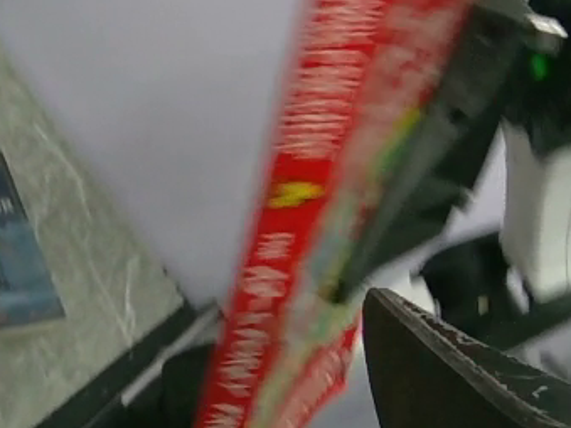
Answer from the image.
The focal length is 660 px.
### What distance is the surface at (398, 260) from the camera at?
27.7 cm

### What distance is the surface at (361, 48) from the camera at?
15.6 cm

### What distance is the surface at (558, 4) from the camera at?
32.3 cm

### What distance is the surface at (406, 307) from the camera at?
13.0 cm

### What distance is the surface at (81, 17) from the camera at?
88.7 cm

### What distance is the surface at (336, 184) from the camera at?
18.3 cm

